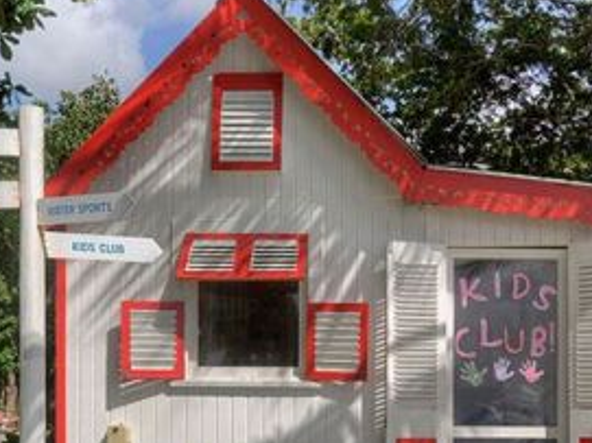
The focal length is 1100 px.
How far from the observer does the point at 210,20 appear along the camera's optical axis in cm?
866

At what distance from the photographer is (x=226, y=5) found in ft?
28.3

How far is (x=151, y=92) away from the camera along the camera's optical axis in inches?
343

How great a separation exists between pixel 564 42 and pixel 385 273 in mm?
13338

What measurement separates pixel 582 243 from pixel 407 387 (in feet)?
5.51

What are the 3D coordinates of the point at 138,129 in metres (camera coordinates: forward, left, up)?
(8.74, 1.20, 0.70)

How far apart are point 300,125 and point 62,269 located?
213cm

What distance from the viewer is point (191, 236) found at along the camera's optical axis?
8.55 meters

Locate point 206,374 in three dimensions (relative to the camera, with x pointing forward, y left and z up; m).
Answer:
(8.48, 0.68, -1.17)

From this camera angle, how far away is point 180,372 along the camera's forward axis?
27.4 ft

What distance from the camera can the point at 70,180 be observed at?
8.82 meters

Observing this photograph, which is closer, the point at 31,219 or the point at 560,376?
the point at 31,219

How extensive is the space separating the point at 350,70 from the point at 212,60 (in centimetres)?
1163

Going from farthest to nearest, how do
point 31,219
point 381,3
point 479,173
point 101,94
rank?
point 101,94, point 381,3, point 479,173, point 31,219

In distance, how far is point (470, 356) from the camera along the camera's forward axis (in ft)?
27.2

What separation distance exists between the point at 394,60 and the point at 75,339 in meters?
12.6

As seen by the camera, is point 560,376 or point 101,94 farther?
point 101,94

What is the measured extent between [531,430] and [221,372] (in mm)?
2395

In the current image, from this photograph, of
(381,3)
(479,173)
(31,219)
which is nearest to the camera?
(31,219)

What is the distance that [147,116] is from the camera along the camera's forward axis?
8735mm

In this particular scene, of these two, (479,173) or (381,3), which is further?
(381,3)

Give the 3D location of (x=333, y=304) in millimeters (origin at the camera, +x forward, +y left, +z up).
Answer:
(8309, -280, -624)

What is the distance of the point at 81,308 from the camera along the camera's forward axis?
28.4 ft
